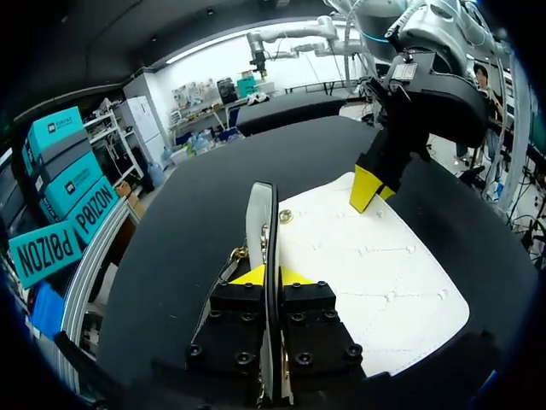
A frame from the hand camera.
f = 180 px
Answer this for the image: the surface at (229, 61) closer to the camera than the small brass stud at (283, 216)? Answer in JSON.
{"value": false}

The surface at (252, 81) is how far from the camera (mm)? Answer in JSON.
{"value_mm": 3803}

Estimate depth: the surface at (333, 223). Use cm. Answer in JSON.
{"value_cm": 16.5}

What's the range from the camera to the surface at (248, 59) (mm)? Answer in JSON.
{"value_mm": 3684}

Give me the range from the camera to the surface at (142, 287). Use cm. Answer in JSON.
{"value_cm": 21.5}

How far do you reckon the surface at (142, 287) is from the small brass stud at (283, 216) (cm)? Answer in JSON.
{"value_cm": 25.9}

